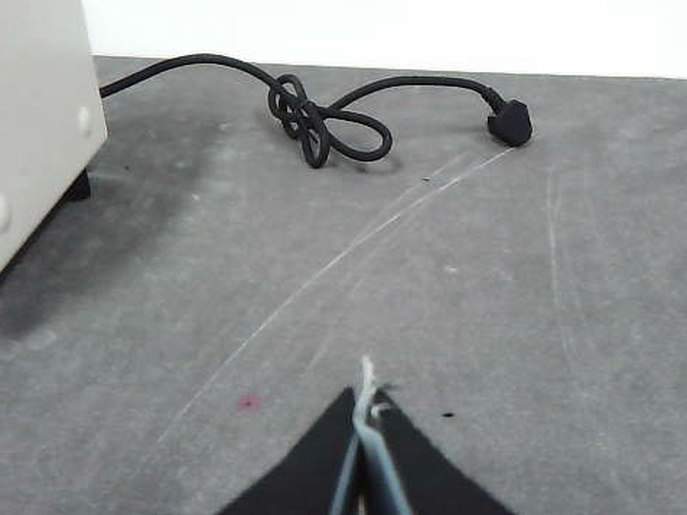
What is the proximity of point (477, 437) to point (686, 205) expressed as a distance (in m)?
0.28

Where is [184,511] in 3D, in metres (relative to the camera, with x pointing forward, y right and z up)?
(0.238, -0.058, -0.093)

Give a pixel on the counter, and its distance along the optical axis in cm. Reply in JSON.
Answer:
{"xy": [614, 296], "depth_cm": 35.7}

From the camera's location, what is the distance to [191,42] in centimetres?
71.0

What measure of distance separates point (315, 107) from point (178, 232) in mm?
154

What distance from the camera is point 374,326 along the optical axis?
33.1cm

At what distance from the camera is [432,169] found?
0.49m

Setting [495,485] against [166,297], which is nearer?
[495,485]

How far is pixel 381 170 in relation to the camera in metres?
0.49

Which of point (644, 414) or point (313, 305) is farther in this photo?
point (313, 305)

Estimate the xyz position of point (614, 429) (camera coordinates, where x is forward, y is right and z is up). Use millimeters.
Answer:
(275, 116, -74)

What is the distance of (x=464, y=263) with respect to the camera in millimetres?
384

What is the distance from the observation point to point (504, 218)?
43.2cm

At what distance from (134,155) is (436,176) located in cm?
22.7

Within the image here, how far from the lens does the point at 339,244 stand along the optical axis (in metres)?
0.40

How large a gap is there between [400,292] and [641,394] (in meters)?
0.13

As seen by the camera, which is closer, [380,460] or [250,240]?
[380,460]

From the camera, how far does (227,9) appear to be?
689 mm
